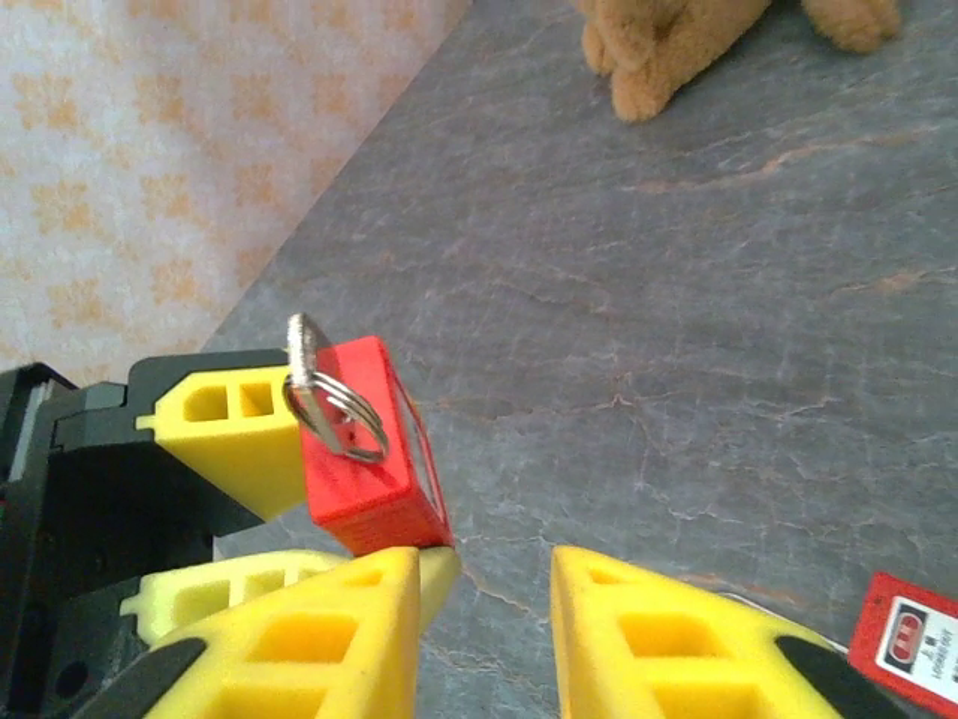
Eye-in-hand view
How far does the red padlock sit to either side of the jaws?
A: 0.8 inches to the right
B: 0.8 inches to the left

B

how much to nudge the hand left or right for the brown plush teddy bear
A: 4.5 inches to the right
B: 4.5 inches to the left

A

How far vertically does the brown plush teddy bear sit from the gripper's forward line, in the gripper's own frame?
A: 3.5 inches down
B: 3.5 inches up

B

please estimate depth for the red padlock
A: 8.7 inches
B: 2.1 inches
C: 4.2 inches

C

